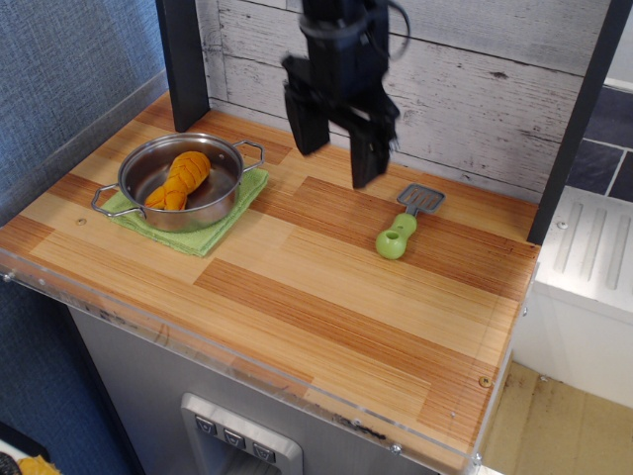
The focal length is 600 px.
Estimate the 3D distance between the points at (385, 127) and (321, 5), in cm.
8.1
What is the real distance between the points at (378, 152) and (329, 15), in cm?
9.1
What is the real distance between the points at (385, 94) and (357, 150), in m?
0.039
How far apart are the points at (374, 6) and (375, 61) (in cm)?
3.3
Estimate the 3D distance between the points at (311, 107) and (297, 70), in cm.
2.7
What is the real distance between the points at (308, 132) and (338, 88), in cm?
6.7
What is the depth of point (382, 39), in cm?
37.6
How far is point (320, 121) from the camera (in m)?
0.438
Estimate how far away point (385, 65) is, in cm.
39.1
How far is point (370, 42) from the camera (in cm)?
36.9
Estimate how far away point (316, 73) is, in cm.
37.9
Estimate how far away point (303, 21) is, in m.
0.357
